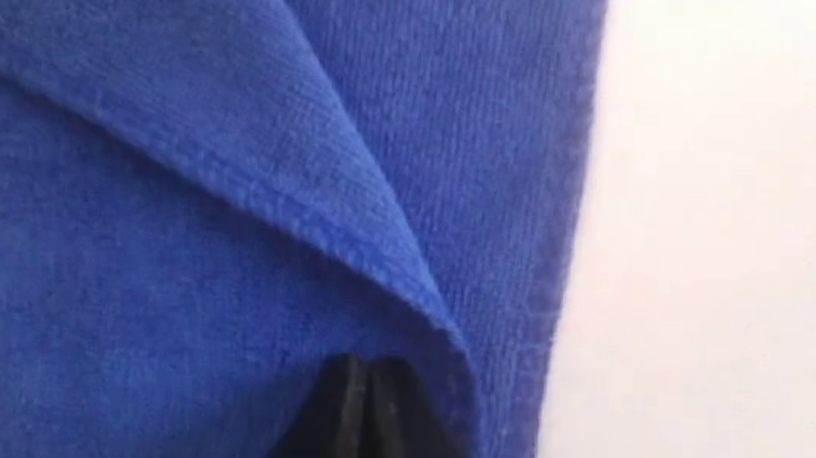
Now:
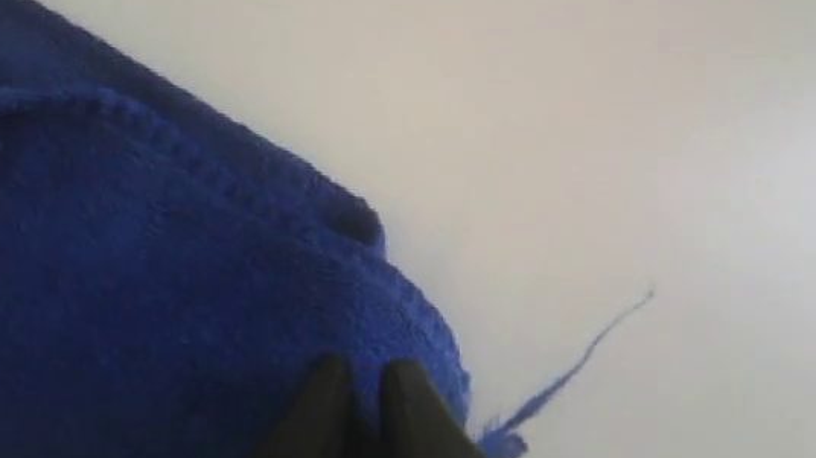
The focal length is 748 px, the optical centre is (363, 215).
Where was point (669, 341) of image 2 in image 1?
out of view
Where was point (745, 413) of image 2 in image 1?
out of view
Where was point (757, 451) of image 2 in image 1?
out of view
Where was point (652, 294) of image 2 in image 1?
out of view
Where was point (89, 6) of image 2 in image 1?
out of view
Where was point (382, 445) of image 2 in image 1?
on the gripper
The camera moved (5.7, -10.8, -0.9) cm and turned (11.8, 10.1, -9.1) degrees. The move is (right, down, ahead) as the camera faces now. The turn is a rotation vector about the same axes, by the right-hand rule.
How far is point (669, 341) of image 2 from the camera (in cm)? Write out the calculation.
Same point in image 1: out of view, so can't triangulate
Depth ~ 16.8 cm
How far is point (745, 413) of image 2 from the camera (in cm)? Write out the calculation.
Same point in image 1: out of view, so can't triangulate
Depth ~ 16.8 cm
